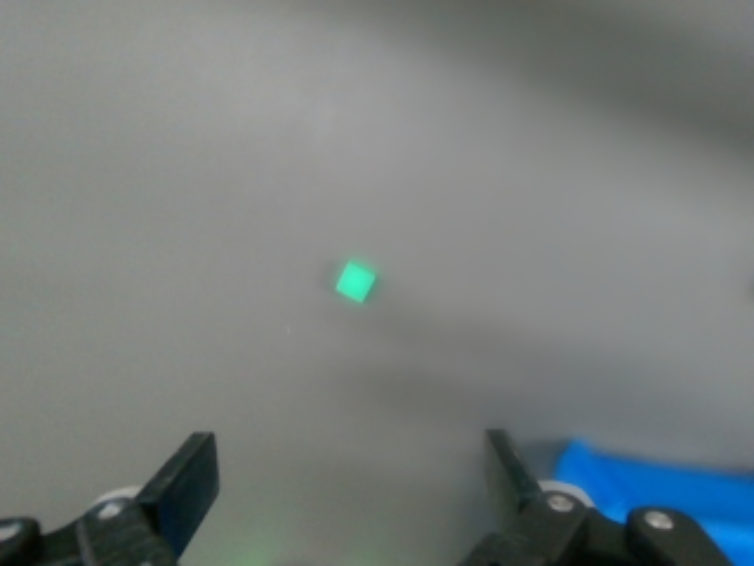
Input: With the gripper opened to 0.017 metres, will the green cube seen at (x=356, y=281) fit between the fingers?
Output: No.
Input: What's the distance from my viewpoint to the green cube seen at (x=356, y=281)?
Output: ~0.567 metres.
